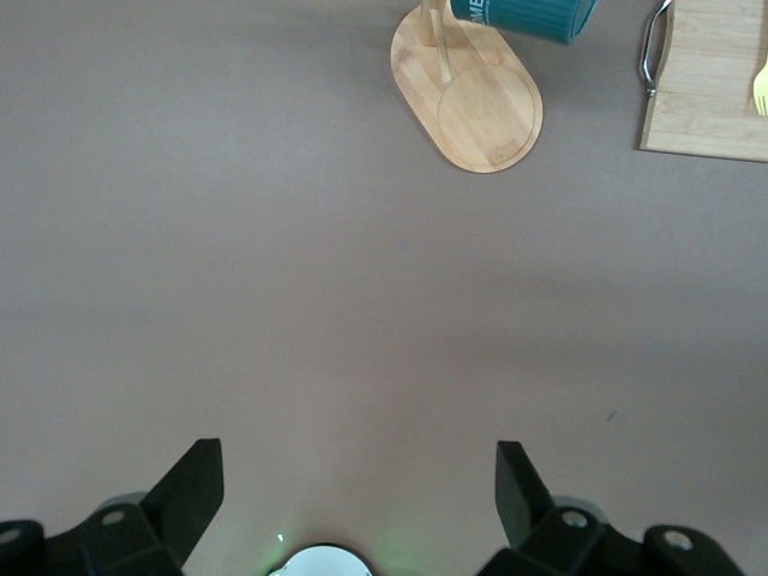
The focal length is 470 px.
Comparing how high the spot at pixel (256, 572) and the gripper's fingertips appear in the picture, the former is lower.
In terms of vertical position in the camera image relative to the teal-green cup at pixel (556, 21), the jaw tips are further down.
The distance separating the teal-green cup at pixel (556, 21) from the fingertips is 336 millimetres.
